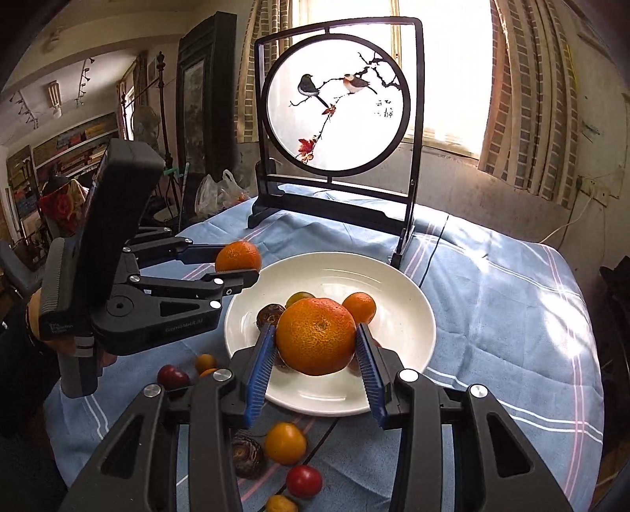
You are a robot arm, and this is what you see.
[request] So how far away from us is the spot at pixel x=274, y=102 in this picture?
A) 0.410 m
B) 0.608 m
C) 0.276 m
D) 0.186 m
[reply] A
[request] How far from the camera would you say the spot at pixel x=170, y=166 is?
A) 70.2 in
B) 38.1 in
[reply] A
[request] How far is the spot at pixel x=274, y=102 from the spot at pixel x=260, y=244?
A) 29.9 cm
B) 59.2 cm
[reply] A
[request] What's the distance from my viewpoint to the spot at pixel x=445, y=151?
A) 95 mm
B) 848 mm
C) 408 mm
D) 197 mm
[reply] B
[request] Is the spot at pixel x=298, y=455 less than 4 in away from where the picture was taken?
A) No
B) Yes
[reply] A
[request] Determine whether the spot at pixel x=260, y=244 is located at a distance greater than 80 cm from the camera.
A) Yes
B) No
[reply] B
